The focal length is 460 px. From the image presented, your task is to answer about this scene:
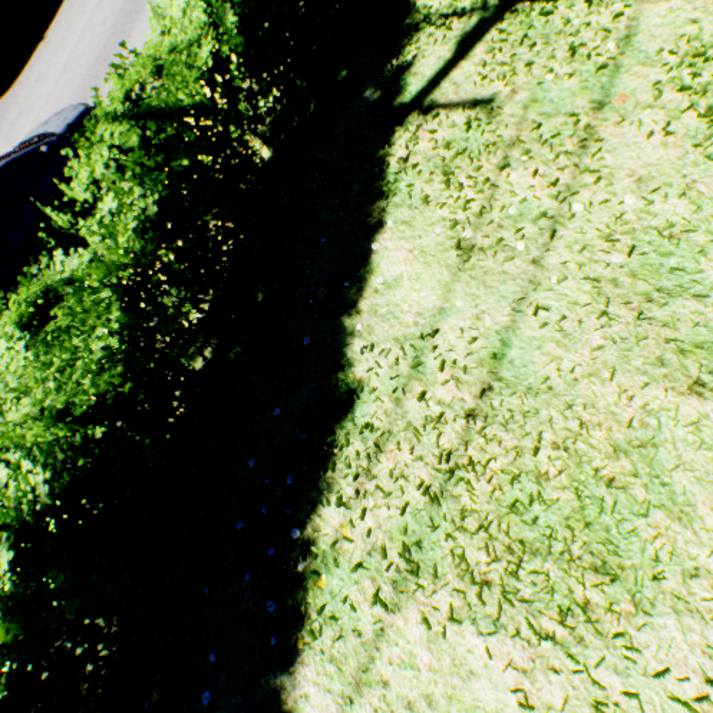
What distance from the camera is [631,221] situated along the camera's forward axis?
3734mm

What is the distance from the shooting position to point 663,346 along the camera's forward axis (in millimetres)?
3341

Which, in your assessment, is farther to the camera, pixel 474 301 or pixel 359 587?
pixel 474 301

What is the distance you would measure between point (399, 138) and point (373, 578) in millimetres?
4615

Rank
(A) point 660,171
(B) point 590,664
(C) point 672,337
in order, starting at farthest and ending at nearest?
(A) point 660,171
(C) point 672,337
(B) point 590,664

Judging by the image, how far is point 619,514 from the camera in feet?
10.5

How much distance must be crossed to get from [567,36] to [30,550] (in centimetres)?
666

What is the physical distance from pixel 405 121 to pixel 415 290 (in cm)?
234

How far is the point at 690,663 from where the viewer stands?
2837 millimetres

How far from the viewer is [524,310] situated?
12.9ft

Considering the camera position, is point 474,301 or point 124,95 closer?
point 474,301

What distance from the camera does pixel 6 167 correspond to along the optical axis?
6.89 meters

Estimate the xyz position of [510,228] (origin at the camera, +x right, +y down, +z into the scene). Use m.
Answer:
(1.47, -1.23, 4.24)

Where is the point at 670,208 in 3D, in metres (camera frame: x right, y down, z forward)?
(2.58, -1.22, 3.62)

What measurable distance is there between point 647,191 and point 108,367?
15.2ft

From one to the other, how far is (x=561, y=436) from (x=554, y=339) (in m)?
0.77

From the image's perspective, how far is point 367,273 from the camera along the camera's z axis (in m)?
4.86

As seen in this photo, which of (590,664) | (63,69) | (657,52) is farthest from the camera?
(63,69)

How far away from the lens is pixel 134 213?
3.92 meters

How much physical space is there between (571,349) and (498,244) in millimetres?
1219

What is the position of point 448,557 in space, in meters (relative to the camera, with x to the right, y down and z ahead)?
(0.71, 1.51, 3.64)

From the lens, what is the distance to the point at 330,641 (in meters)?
3.87

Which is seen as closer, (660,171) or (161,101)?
(660,171)
